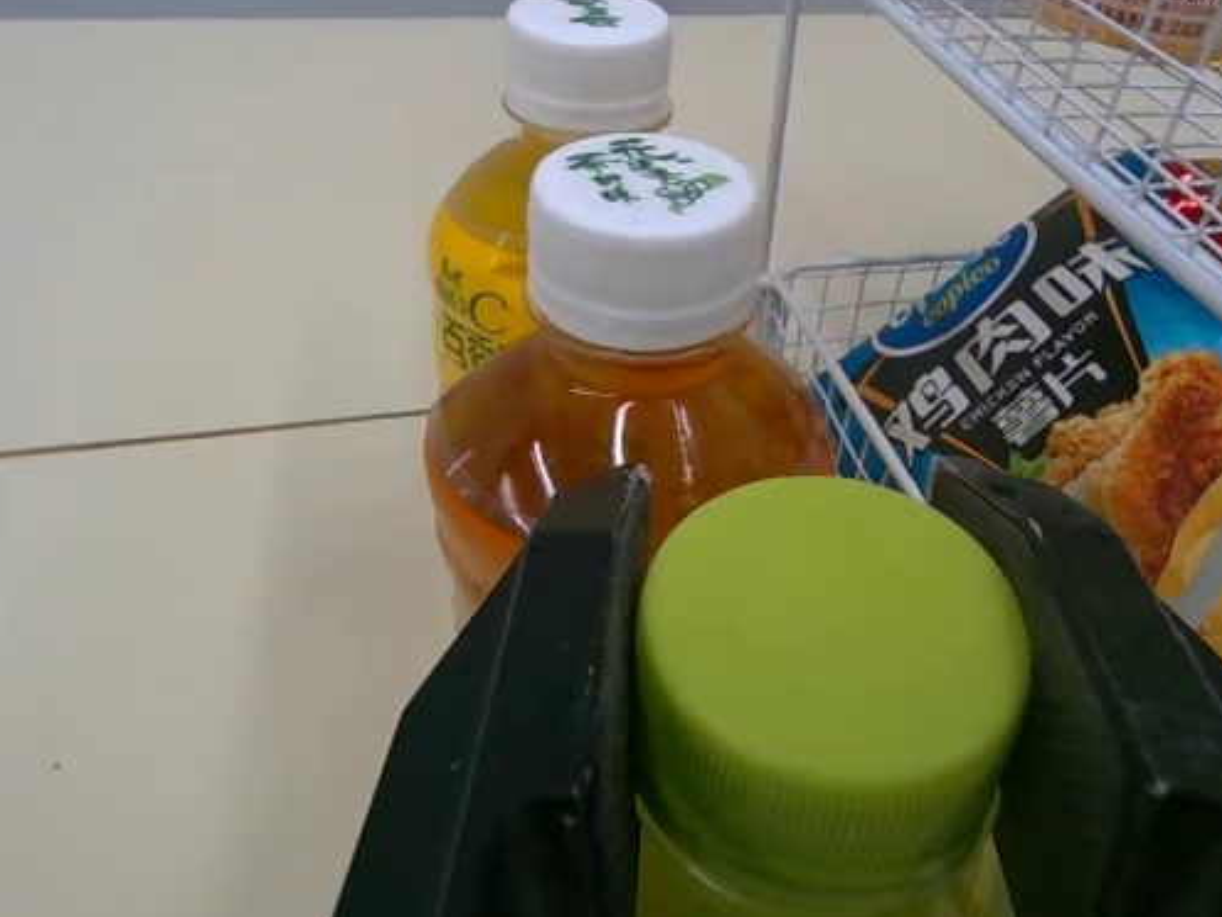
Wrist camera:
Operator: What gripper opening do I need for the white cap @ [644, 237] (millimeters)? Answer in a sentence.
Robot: The width of the white cap @ [644, 237] is 28 mm.
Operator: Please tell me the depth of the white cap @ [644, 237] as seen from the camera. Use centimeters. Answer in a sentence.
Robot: The estimated depth of the white cap @ [644, 237] from the camera is 11.2 cm.
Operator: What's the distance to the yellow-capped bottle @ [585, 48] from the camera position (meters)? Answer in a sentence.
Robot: Looking through the camera, the yellow-capped bottle @ [585, 48] is about 0.159 m away.
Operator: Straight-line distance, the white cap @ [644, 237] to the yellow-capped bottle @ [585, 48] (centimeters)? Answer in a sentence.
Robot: From the white cap @ [644, 237] to the yellow-capped bottle @ [585, 48] it is 6.2 cm.
